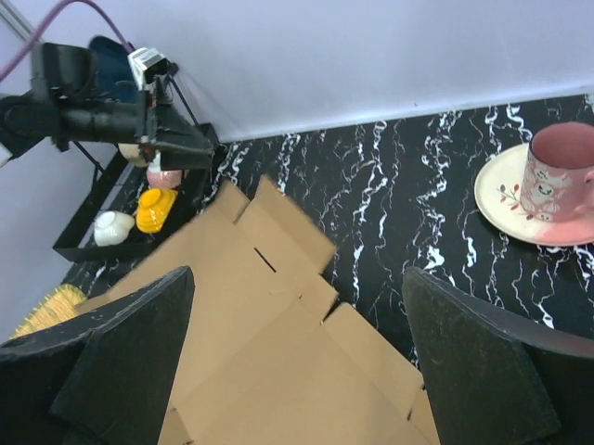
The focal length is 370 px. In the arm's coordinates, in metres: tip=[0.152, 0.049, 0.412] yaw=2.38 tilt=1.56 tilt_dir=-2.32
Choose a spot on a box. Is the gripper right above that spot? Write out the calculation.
Box: at (273, 371)
Spot straight below the gripper: (417, 436)
Gap right in the picture ≈ -0.194 m
Gap up in the picture ≈ 0.099 m
Picture right, in the arm's axes = (cos(yaw), sin(yaw)) = (cos(2.38), sin(2.38)) = (-0.724, 0.690)
Picture up, in the arm's axes = (-sin(yaw), cos(yaw)) = (-0.690, -0.724)
Move = gap right × picture right + gap up × picture up = -0.194 × (-0.724, 0.690) + 0.099 × (-0.690, -0.724) = (0.072, -0.206) m
Target = tip + move = (0.152, 0.049) + (0.072, -0.206) = (0.224, -0.157) m
Distance to move = √(0.072² + (-0.206)²) = 0.218 m
Lined up (within 0.02 m)? 0.218 ≥ 0.02, so no
